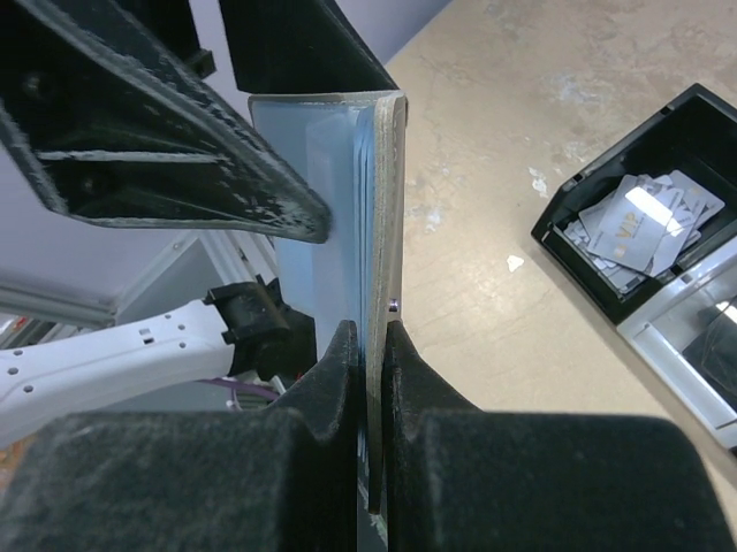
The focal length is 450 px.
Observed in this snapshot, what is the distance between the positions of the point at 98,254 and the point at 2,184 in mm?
161

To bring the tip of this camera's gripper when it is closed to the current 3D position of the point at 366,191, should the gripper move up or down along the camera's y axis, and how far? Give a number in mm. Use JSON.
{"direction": "up", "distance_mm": 34}

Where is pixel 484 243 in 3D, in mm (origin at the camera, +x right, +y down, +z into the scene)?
(120, -43, 503)

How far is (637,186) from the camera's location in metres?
0.431

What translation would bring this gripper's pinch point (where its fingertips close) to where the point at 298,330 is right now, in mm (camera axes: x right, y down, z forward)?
(-88, 40, 375)

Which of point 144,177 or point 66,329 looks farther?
point 66,329

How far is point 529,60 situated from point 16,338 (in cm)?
94.6

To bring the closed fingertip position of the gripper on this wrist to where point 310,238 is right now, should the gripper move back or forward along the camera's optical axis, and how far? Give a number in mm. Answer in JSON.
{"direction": "back", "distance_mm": 18}

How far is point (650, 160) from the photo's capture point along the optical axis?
430 millimetres

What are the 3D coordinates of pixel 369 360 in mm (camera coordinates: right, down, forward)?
(-2, 18, 106)

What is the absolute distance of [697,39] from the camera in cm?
46.6

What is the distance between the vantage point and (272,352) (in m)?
0.443

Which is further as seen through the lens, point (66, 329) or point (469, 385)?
point (66, 329)

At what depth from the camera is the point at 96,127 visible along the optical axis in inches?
4.76

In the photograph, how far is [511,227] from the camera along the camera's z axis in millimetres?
495

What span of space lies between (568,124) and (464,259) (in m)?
0.188

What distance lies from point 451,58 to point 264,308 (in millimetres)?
406

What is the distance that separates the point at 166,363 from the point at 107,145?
29.2 centimetres

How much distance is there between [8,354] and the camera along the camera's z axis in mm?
317

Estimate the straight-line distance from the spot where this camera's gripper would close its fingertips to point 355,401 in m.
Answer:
0.067

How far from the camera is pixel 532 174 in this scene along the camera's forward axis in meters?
0.501

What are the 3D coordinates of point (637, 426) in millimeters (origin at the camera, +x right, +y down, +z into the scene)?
(20, 11, 34)

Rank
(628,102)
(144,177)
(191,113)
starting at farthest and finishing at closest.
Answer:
(628,102) → (144,177) → (191,113)

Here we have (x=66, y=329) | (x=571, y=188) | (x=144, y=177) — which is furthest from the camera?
(x=66, y=329)

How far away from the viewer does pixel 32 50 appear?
10.7 centimetres

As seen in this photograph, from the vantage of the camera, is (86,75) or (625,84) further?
(625,84)

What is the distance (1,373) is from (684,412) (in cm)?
53.5
